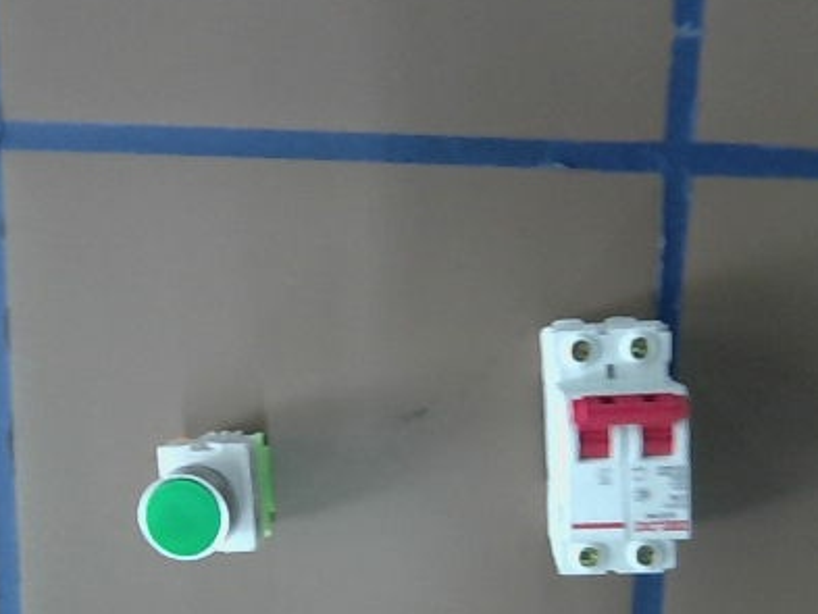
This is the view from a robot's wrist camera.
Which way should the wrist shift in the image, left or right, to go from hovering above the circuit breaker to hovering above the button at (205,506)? Left
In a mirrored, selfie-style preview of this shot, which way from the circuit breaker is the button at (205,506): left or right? Right
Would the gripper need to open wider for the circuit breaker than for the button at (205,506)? Yes
